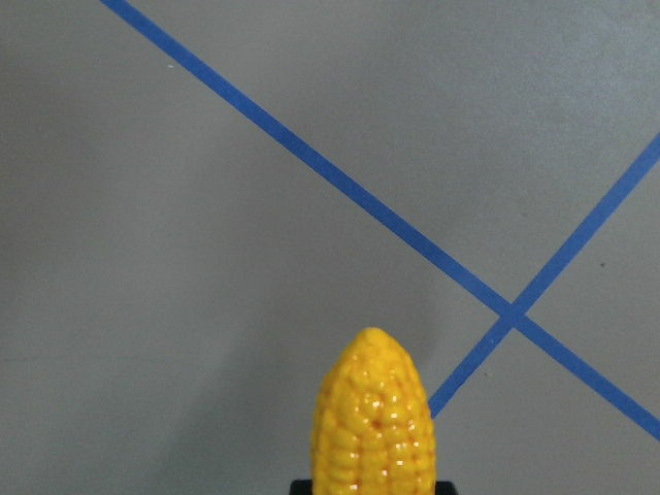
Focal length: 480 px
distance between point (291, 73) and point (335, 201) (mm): 82
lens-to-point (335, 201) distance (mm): 295
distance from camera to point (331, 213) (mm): 296
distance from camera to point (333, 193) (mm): 295
